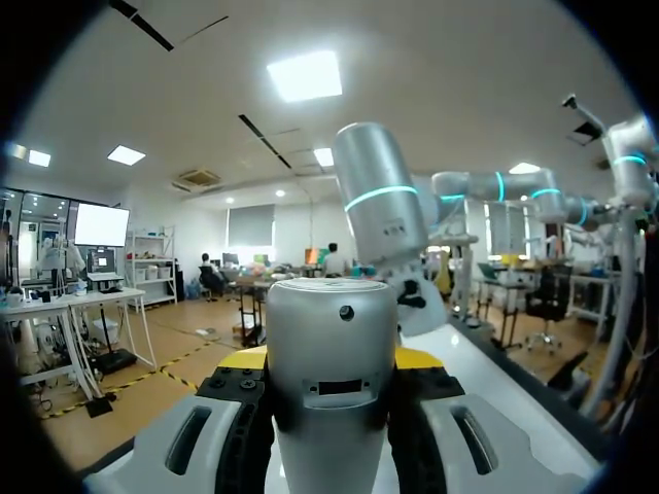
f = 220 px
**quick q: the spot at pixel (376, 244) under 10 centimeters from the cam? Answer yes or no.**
No

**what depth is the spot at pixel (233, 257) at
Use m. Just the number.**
5.059

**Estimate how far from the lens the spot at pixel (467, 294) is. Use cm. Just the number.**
209.7

